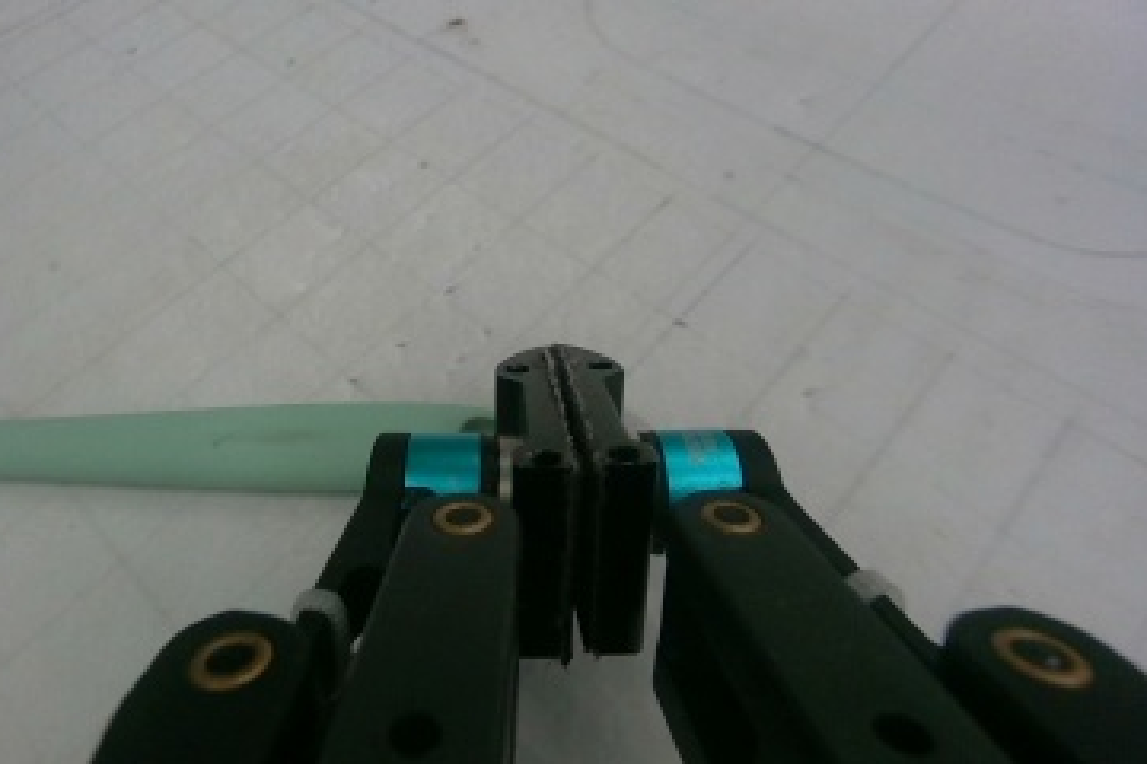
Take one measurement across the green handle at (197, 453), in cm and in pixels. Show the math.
Actual size ≈ 1.3 cm
Edges: (197, 412), (197, 485)
Size in the image = 485 - 412 = 73 px
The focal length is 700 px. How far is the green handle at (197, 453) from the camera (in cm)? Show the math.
Depth = focal length · actual size / size in the image = 700 · 1.3 / 73 = 12.5 cm
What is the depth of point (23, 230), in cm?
15.3
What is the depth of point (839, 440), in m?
0.112
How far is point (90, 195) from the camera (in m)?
0.157
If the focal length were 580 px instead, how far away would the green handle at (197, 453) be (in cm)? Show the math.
Depth = focal length · actual size / size in the image = 580 · 1.3 / 73 = 10.3 cm
